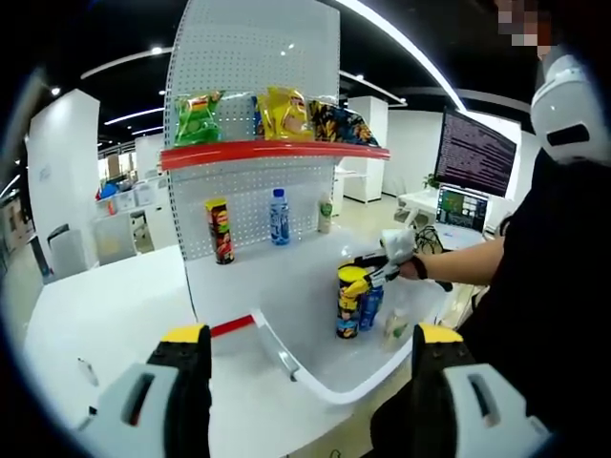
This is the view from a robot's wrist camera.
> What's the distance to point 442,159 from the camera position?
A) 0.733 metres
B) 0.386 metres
A
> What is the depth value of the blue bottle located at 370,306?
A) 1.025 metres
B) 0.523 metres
B
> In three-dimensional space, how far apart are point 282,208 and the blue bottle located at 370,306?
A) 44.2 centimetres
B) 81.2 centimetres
A
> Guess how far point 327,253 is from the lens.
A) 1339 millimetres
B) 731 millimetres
B
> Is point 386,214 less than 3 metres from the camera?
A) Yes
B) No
B
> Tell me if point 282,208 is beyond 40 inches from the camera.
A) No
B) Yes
A
